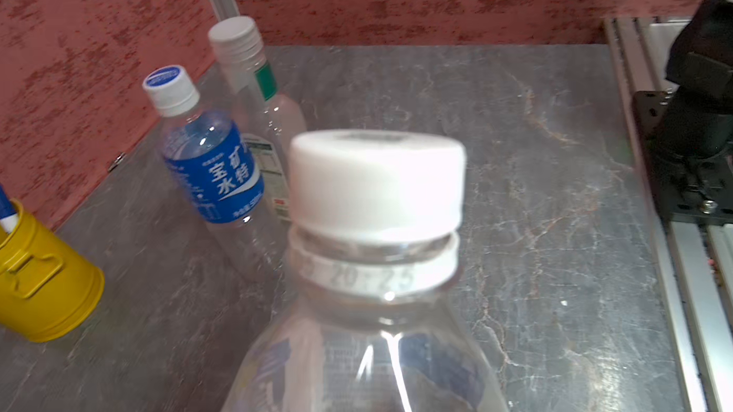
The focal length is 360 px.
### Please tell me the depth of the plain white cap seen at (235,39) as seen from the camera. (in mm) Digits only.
282

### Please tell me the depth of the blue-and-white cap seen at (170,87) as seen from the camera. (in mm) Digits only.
242

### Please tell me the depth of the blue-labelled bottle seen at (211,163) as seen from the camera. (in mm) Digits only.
271

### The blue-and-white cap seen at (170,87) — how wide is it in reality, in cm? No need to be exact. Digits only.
3

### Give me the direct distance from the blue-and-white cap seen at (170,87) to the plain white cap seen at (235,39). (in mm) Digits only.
71

